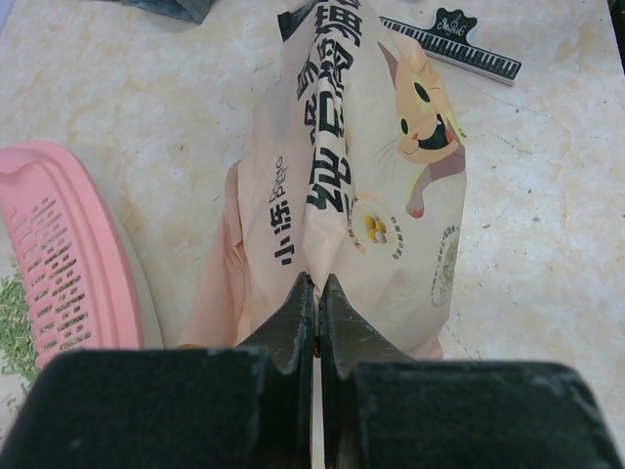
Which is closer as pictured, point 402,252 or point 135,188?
point 402,252

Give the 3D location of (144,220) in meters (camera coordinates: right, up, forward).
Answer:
(-0.166, 0.014, 0.363)

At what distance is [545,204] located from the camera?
0.302 metres

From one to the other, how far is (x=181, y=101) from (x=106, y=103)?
0.092m

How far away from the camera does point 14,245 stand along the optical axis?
0.277m

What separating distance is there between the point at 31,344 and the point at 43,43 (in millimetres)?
376

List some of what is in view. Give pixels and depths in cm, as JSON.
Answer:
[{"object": "paper bag", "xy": [391, 195], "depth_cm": 19.7}]

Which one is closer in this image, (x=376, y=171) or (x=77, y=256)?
(x=376, y=171)

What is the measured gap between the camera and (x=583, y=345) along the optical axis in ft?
0.875

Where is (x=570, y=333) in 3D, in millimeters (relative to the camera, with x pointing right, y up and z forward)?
(181, -71, 270)

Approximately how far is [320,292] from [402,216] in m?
0.091

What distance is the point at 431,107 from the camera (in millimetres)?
213

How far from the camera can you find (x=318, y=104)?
0.157 meters

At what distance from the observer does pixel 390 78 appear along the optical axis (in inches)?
7.61

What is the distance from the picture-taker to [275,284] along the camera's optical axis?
176 millimetres

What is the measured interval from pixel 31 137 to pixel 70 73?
0.089 metres

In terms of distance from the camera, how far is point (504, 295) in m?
0.286

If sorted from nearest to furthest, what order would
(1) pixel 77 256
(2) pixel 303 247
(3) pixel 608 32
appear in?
(2) pixel 303 247
(1) pixel 77 256
(3) pixel 608 32
